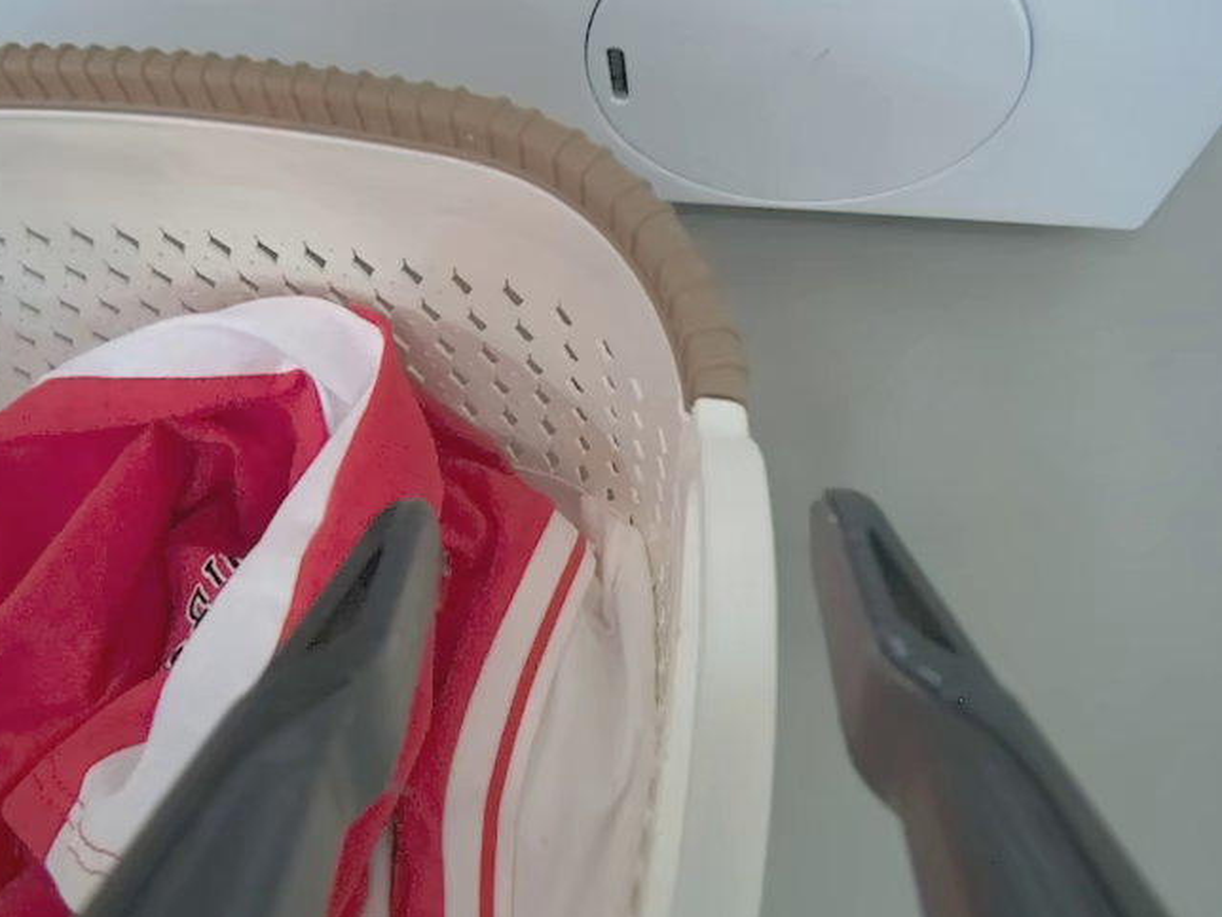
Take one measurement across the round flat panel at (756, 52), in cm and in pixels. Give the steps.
Actual span ≈ 11.2 cm
Endpoints: (585, 52), (1031, 52)
Apparent span = 1031 - 585 = 446 px
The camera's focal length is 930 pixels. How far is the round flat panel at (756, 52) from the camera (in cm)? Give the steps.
Distance = focal length × actual span / apparent span = 930 × 11.2 / 446 = 23.4 cm
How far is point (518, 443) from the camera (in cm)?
25.1
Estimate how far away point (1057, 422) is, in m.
0.281
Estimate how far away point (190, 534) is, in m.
0.250
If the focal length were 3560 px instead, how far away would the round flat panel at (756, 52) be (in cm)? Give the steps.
Distance = focal length × actual span / apparent span = 3560 × 11.2 / 446 = 89.4 cm
